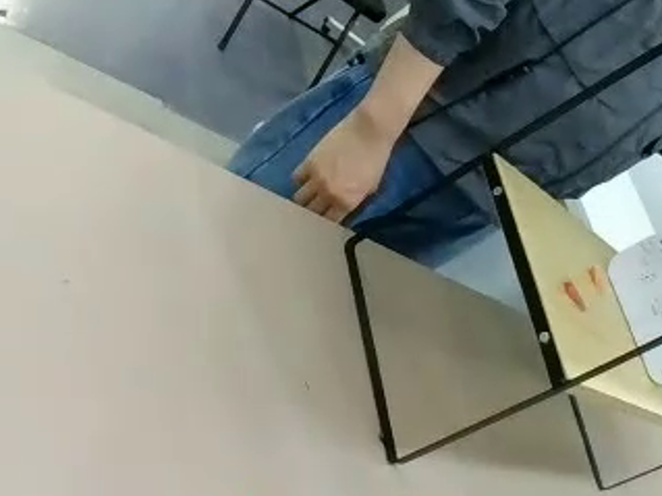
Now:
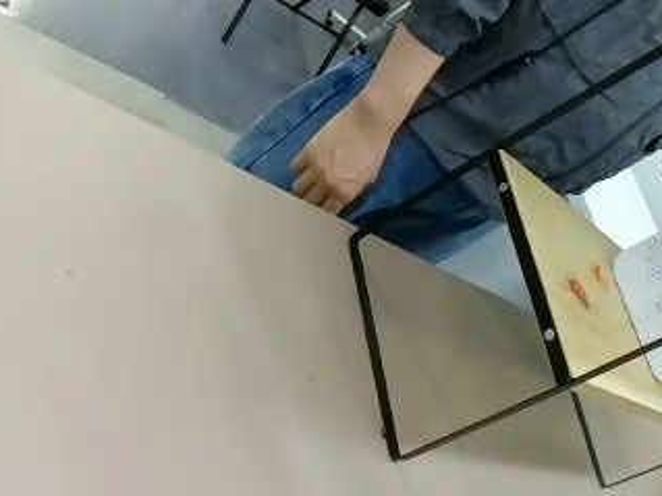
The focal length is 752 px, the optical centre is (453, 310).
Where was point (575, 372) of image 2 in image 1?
[570, 374]
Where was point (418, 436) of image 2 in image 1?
[415, 439]
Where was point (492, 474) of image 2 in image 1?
[490, 477]
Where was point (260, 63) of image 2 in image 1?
[257, 70]
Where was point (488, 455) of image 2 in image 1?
[486, 459]
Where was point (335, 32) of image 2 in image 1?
[332, 38]
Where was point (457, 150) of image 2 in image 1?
[454, 157]
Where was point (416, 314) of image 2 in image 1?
[413, 319]
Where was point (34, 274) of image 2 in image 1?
[32, 282]
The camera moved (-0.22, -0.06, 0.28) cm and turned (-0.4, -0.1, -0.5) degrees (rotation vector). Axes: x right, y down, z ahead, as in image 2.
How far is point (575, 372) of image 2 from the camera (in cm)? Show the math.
Same point in image 1: (570, 374)
Lens distortion: small
Without the rotation = (570, 374) rotated by (0.4, 0.1, 0.5) degrees = (571, 370)
Shift in x = 571 - 575 = -4 px, too small to triangulate
Depth by eye ~ 50.1 cm
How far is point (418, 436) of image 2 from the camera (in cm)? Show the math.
Same point in image 1: (415, 439)
Lens distortion: small
Without the rotation = (415, 439) rotated by (0.4, 0.1, 0.5) degrees = (415, 433)
Shift in x = 415 - 418 = -3 px, too small to triangulate
Depth by eye ~ 60.8 cm
